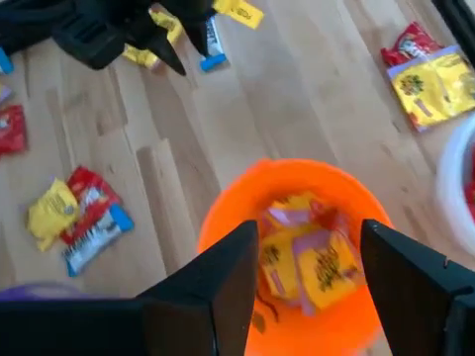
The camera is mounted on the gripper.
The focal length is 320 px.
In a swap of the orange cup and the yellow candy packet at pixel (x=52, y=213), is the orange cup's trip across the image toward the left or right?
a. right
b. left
b. left
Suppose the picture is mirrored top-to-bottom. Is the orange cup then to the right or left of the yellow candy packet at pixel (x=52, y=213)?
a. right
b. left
a. right
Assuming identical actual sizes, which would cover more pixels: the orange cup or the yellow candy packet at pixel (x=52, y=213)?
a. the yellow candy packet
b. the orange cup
b. the orange cup
